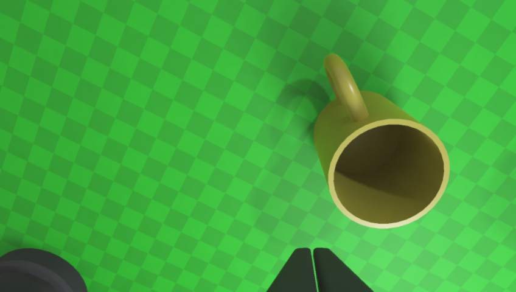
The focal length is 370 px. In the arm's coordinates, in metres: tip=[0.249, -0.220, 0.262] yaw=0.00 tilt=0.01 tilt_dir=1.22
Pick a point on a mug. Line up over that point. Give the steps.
Mug: at (378, 159)
Going straight down, the gripper lands at: (289, 116)
Offset right in the picture ~ 0.067 m
Offset up in the picture ~ -0.034 m
Picture right, in the arm's axes = (cos(yaw), sin(yaw)) = (cos(0.00), sin(0.00)) = (1.000, 0.000)
Picture up, in the arm's axes = (-sin(yaw), cos(yaw)) = (0.000, 1.000)
Move = offset right * picture right + offset up * picture up = 0.067 * (1.000, 0.000) + (-0.034) * (0.000, 1.000) = (0.067, -0.034) m
New position = tip + move = (0.249, -0.220) + (0.067, -0.034) = (0.316, -0.254) m
Length of the move = sqrt(0.067**2 + (-0.034)**2) = 0.075 m
Lined up already (within 0.02 m)? 0.075 >= 0.02, so no
